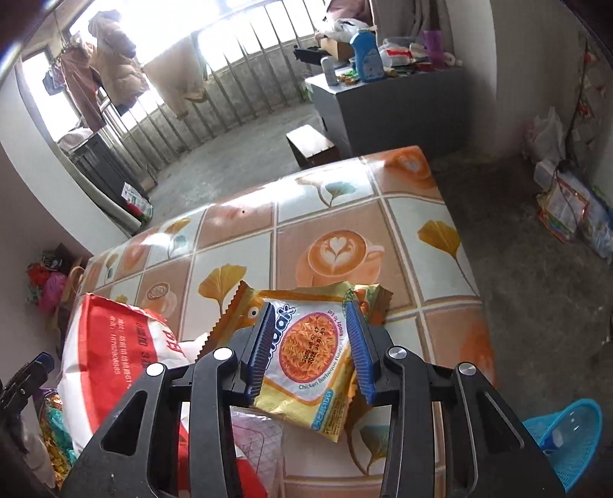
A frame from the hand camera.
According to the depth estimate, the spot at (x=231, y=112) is 68.5 inches from the camera.
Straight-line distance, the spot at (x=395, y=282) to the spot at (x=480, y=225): 28.3 inches.
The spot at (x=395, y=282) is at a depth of 6.1 inches.
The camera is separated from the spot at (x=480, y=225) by 25.7 inches.
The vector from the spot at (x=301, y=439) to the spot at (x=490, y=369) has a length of 5.2 inches.
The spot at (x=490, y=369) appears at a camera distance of 4.3 inches.
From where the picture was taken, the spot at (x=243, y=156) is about 55.8 inches away.
